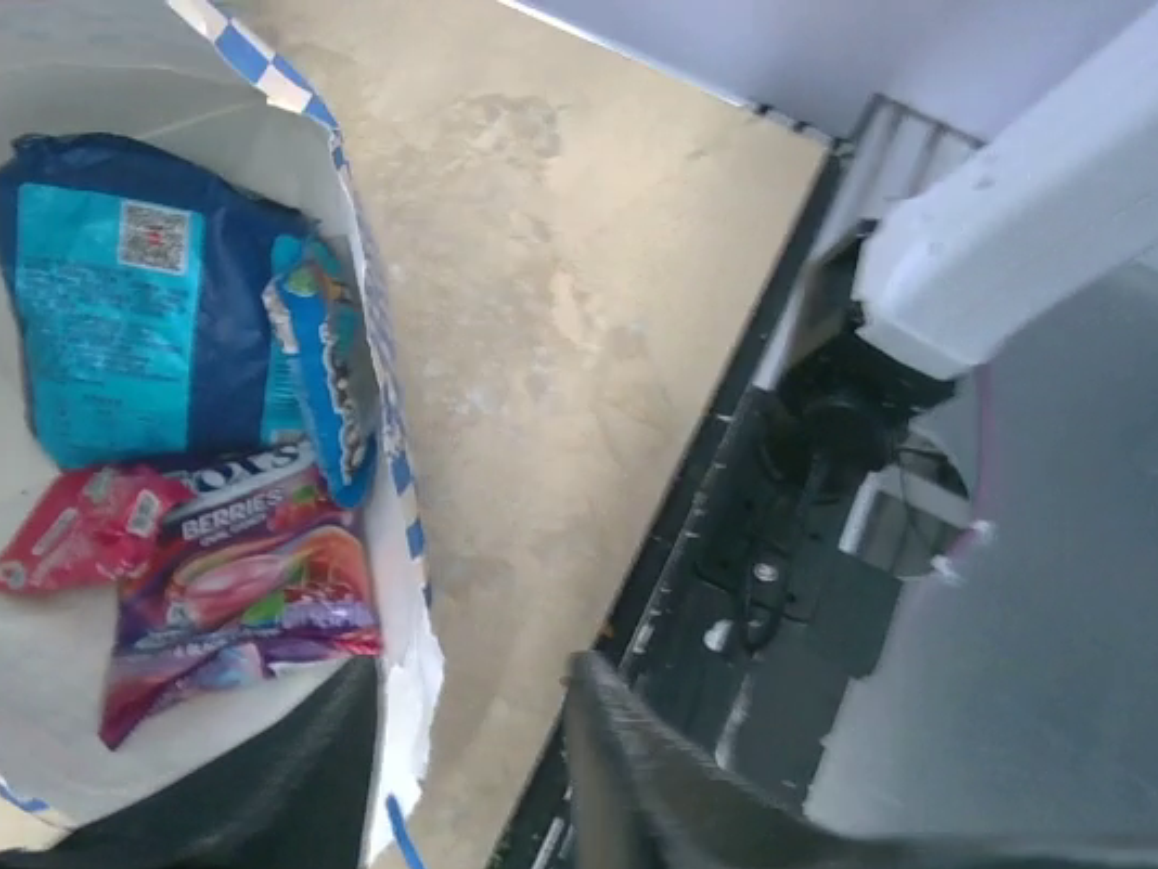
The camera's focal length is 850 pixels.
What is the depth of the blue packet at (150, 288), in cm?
41.1
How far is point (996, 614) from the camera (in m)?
0.471
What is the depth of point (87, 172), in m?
0.366
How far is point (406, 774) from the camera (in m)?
0.325
